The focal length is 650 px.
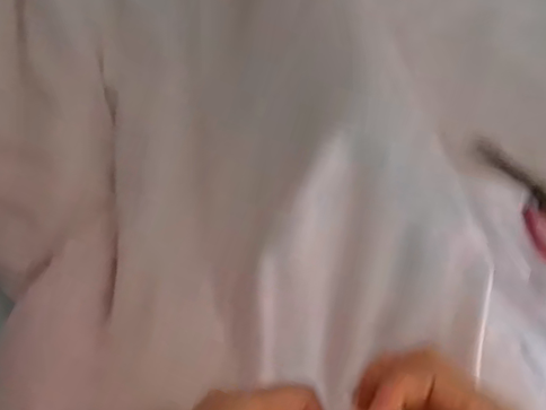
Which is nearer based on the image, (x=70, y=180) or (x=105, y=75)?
(x=70, y=180)

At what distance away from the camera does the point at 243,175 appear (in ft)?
1.868

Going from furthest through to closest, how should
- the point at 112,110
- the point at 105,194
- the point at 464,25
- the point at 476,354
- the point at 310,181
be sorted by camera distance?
1. the point at 464,25
2. the point at 112,110
3. the point at 105,194
4. the point at 310,181
5. the point at 476,354

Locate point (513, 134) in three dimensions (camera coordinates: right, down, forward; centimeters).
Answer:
(21.7, -6.4, 61.5)

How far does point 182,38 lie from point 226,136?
189mm

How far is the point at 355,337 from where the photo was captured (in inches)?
18.24

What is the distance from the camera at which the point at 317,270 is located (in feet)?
1.570

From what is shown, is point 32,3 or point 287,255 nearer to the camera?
point 287,255

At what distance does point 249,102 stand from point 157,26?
0.642 feet

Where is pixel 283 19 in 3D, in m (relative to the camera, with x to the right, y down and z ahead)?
(0.010, -0.187, 0.658)

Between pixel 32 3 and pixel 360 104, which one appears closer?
pixel 360 104

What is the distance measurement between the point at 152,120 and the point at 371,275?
27.1cm

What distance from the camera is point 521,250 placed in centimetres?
51.9

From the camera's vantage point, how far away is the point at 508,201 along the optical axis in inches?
21.62

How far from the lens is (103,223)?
527 mm

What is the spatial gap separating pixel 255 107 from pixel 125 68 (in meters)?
0.161

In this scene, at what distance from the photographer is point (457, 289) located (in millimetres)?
469

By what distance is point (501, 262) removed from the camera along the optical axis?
513 mm

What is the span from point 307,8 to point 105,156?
0.826 feet

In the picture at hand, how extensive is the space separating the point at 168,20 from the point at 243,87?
0.582 feet

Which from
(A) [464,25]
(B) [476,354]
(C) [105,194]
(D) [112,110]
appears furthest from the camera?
(A) [464,25]

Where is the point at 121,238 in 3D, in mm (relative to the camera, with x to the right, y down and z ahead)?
(-117, 26, 497)

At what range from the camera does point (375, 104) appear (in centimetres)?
52.9
